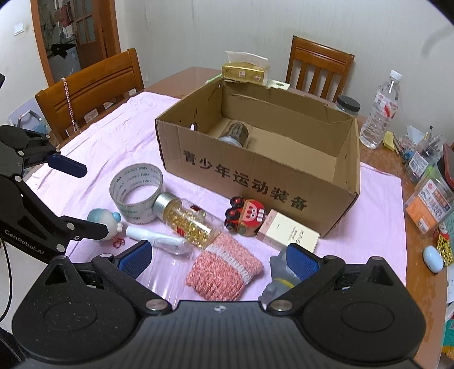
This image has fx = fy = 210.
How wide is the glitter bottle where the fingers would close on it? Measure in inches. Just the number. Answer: 1.7
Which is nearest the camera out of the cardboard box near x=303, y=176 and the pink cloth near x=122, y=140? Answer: cardboard box
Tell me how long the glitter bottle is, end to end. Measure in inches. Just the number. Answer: 3.7
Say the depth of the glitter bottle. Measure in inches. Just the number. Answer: 10.3
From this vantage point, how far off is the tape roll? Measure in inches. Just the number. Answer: 12.7
